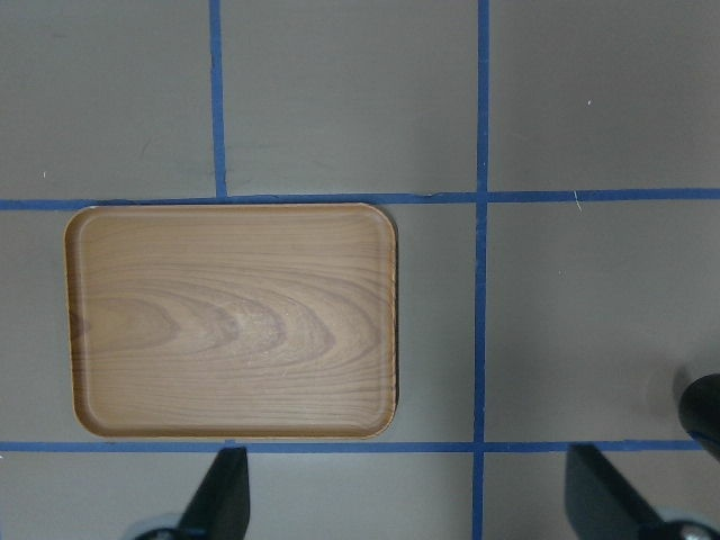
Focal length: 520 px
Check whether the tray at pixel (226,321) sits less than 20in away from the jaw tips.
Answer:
Yes
